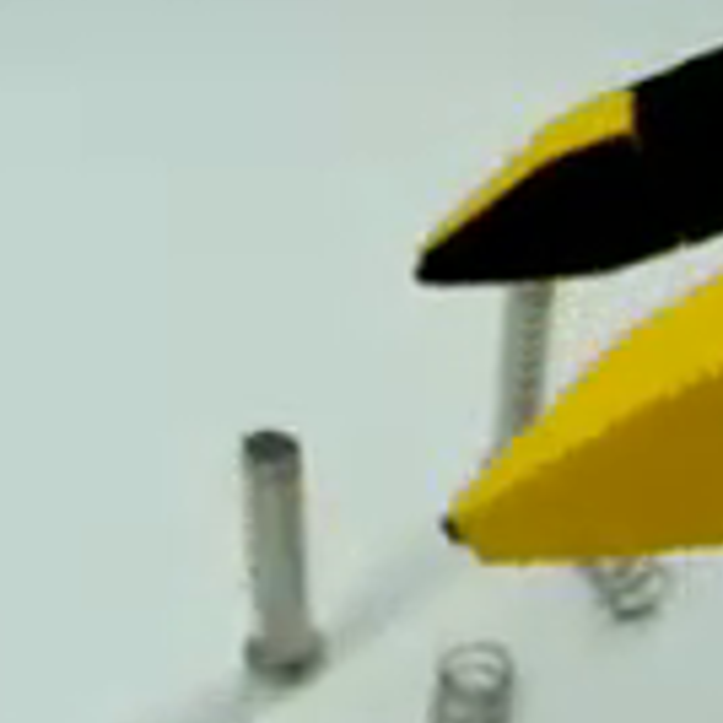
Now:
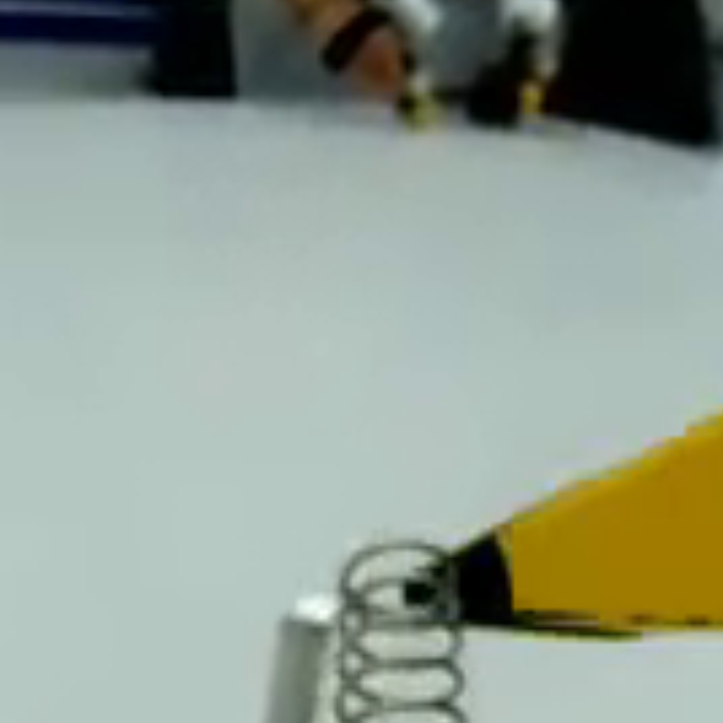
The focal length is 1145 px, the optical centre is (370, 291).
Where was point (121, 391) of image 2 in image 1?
[315, 111]
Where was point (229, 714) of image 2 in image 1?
[464, 370]
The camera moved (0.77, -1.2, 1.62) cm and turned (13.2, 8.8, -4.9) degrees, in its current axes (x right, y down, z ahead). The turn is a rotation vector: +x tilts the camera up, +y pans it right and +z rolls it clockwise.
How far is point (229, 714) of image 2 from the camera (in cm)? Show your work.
Same point in image 1: (464, 370)
Lens distortion: too large to triangulate
Depth ≈ 29.0 cm
